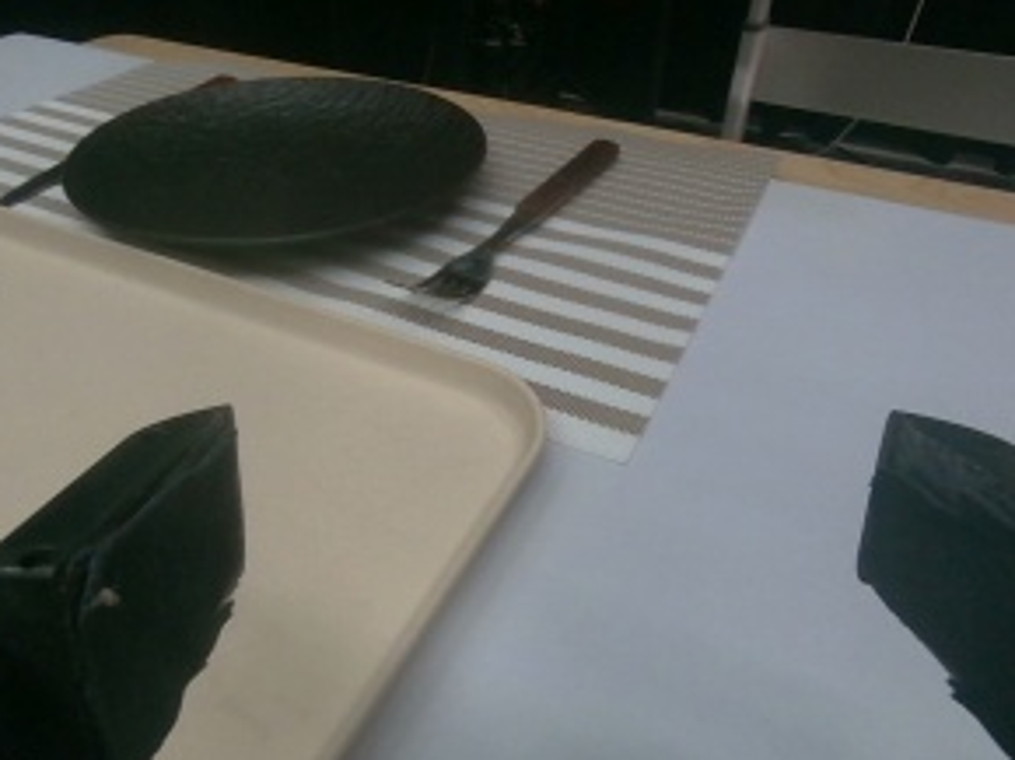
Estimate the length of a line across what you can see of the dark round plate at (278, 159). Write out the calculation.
Physical size ≈ 20.5 cm
Opposite edges: (64, 184), (485, 137)
Apparent size = √((485 − 64)² + (184 − 137)²) = 424 px
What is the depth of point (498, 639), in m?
0.196
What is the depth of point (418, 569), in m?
0.210
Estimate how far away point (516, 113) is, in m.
0.520
